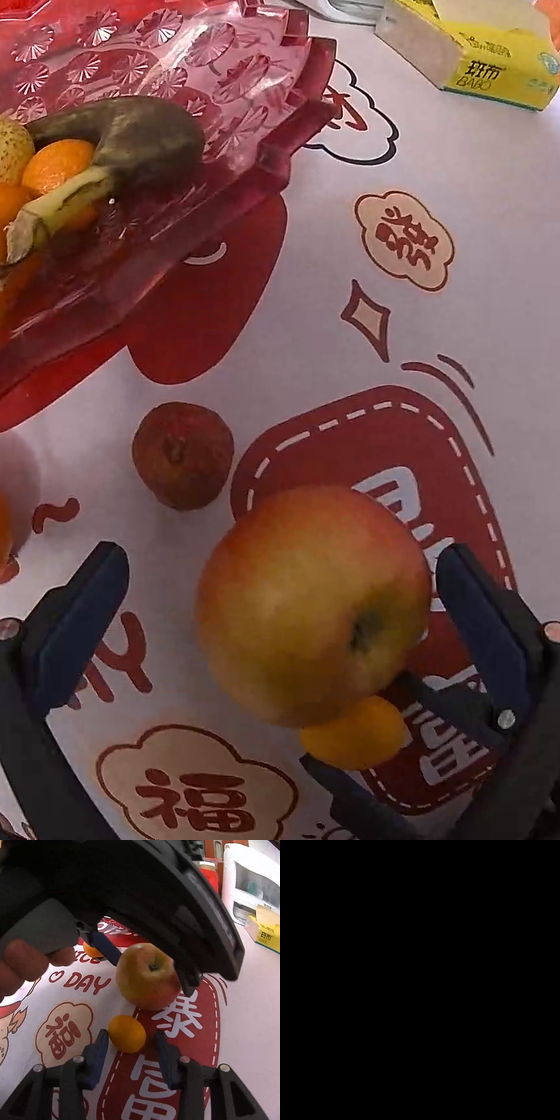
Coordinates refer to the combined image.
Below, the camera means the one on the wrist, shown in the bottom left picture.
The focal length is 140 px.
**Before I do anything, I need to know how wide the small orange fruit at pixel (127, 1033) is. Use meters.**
Around 0.035 m

